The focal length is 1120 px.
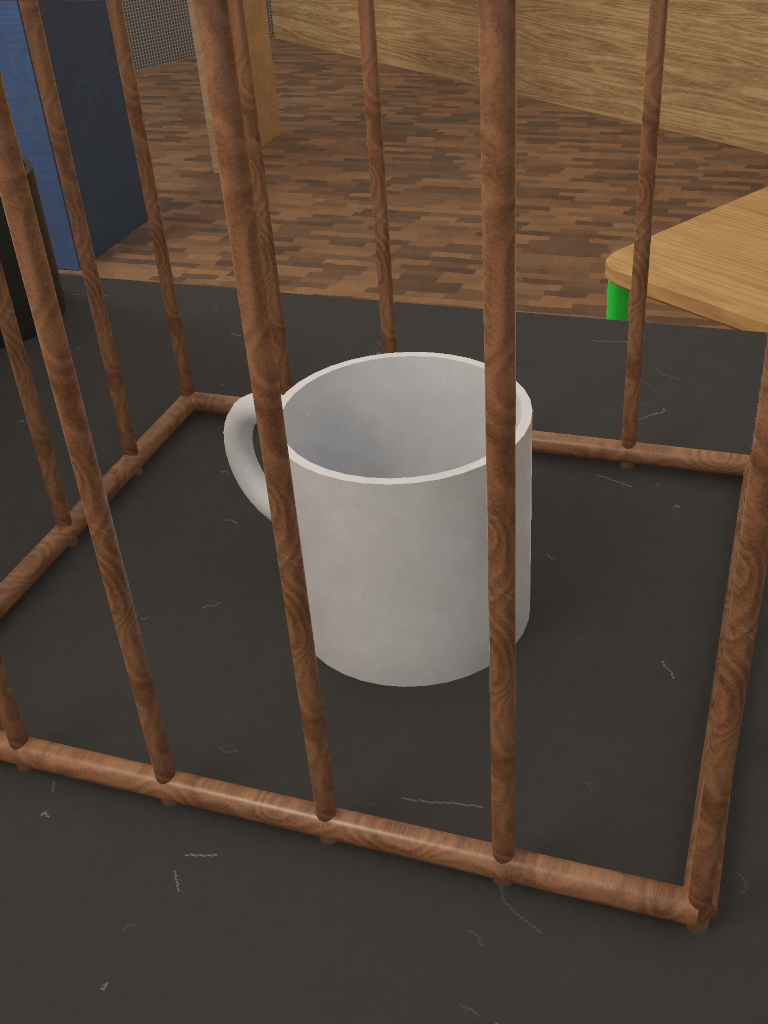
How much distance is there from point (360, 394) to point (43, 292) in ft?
0.516

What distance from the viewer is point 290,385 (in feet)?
1.554

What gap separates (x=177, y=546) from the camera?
0.417 meters

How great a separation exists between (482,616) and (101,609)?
137 millimetres

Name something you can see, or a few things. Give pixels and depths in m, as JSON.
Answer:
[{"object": "mug", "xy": [394, 533], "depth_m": 0.314}]

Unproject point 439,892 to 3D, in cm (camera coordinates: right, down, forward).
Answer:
(1.4, 9.7, 28.6)

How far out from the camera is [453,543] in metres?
0.319

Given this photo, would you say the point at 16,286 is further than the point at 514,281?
Yes

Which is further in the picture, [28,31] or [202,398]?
[202,398]

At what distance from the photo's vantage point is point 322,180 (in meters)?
3.202

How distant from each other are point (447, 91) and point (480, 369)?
150.07 inches

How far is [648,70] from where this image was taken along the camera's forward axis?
35.6 cm

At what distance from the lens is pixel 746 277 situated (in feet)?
4.531

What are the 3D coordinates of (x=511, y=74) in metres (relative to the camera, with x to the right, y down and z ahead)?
(0.020, -0.068, 0.173)

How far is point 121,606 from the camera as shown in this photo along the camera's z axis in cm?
27.4

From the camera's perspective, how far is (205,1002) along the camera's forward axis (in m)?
0.265

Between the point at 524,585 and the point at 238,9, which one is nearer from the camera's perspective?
the point at 524,585

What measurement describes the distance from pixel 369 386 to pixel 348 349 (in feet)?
0.571
